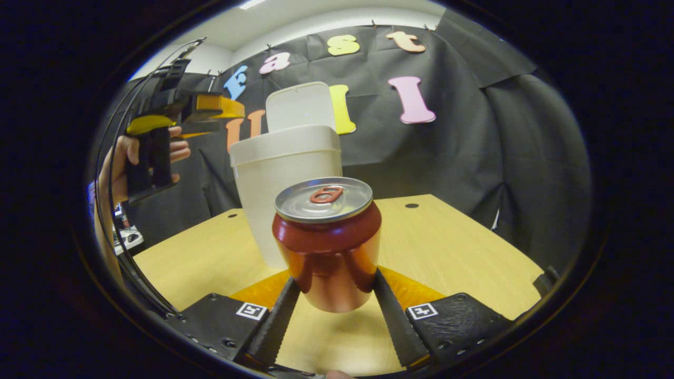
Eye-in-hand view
Prompt: Determine the distance from the table at (463, 247) to the pop can at (327, 242). Give it in cm.
Response: 34.6cm

Prompt: what depth is the table at (463, 247) at
Give it in cm.
Response: 27.0cm

Prompt: What's the distance from my viewpoint to the pop can at (327, 242) (cm)?
Response: 7.6cm

Prompt: Distance from the point at (388, 319) to the point at (439, 210) (cm)?
Response: 52.0cm

Prompt: Which of the point at (439, 210) and the point at (389, 233) is at the greater distance from the camera?
Response: the point at (439, 210)

Prompt: Between the point at (283, 113) and the point at (389, 233), what's the distance (cm)?
Response: 46.8cm

Prompt: Depth of the point at (283, 113) minus depth of the point at (254, 142) (cm)?
Response: 16.0cm

